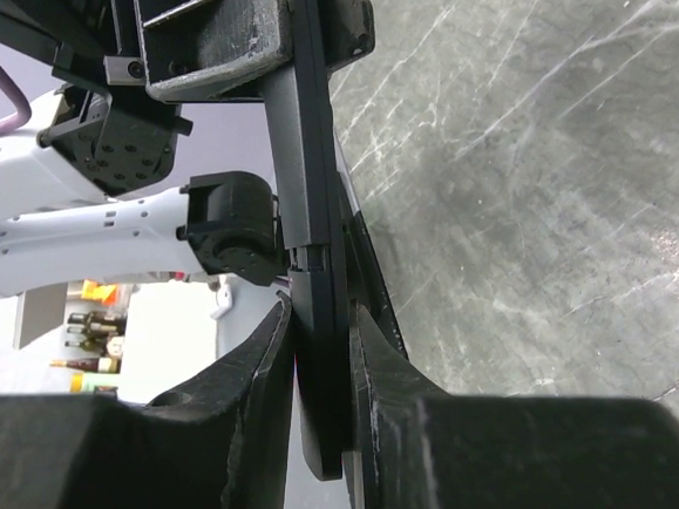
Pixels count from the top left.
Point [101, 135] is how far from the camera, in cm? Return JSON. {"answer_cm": 26.8}
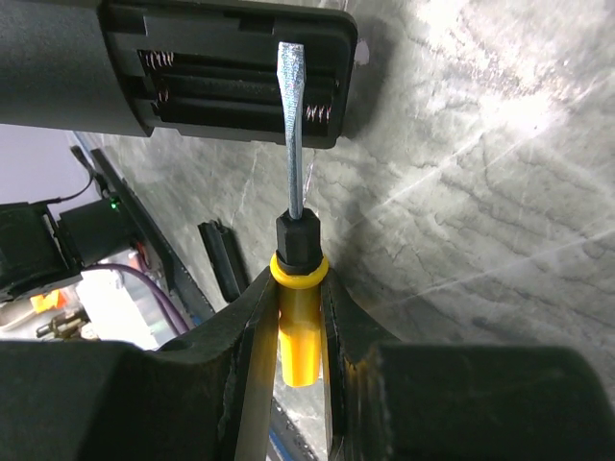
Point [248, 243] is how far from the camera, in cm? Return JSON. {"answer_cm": 20.4}
